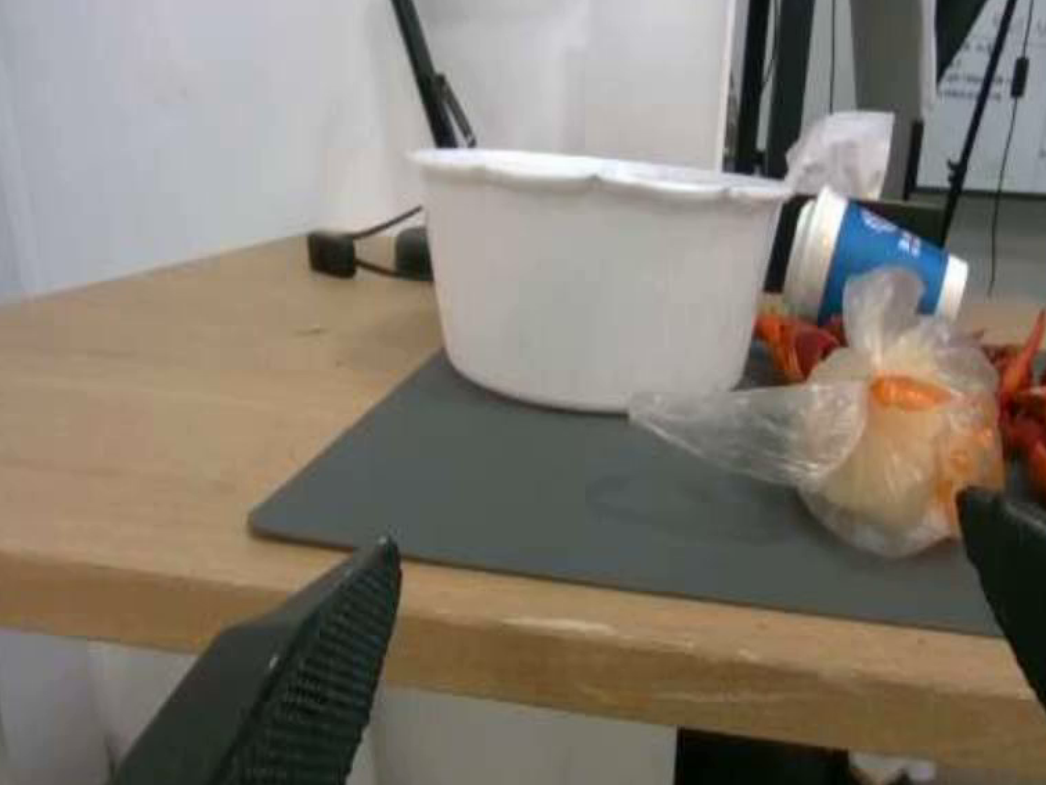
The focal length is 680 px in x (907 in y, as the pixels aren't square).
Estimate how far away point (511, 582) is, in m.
0.232
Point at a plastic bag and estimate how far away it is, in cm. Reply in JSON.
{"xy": [888, 429], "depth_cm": 24.4}
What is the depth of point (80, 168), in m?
0.863
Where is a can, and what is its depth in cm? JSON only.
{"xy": [841, 238], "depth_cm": 50.2}
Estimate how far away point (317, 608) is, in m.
0.093
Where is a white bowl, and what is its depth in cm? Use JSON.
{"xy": [598, 280], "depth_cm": 32.8}
